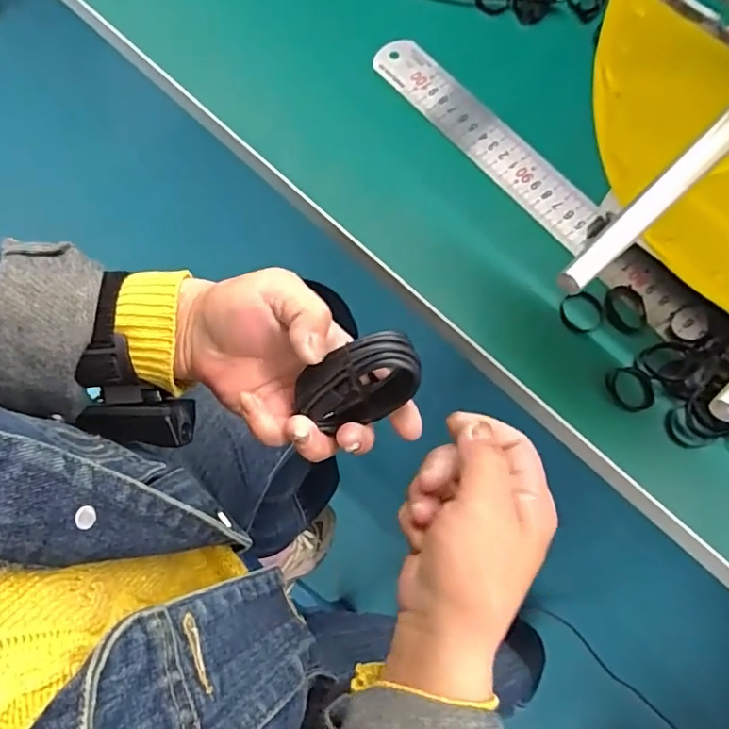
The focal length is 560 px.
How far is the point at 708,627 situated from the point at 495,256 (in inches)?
32.47

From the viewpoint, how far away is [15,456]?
0.160 meters

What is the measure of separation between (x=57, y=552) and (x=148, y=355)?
0.477ft

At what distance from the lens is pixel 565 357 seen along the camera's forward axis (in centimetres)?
35.9

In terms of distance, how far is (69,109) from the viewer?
6.125ft

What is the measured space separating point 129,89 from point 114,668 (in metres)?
1.979

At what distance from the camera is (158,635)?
0.167 metres

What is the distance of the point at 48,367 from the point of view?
28.3 cm

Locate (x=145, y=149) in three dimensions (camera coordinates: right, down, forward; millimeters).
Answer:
(-767, -717, 1954)

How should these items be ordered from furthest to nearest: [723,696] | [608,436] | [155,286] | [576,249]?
[723,696] > [576,249] > [608,436] > [155,286]

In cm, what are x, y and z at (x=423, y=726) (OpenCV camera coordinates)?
(2.4, 15.1, 21.6)

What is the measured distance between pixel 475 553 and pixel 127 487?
0.143 meters

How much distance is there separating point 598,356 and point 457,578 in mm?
187

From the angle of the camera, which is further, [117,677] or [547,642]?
[547,642]

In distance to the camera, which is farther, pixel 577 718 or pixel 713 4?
pixel 577 718

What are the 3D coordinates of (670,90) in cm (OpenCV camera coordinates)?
(11.9, -10.6, 25.1)

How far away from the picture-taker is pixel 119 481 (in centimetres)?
19.3

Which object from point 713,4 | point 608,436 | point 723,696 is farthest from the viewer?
point 723,696

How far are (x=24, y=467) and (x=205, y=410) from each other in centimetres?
30.9

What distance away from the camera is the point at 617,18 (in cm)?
24.7

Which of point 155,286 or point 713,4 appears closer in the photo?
point 713,4

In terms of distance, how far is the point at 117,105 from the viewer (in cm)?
182.0

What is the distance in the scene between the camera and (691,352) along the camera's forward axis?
13.86 inches
